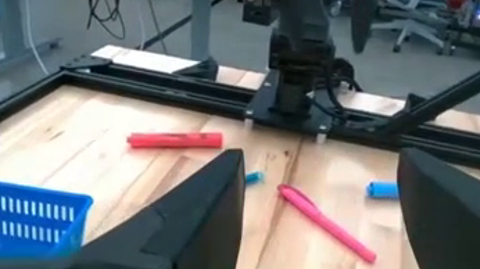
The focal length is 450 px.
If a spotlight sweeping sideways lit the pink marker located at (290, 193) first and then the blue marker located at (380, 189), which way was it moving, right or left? right
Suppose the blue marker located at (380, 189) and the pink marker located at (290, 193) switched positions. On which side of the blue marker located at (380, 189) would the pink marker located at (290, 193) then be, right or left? right
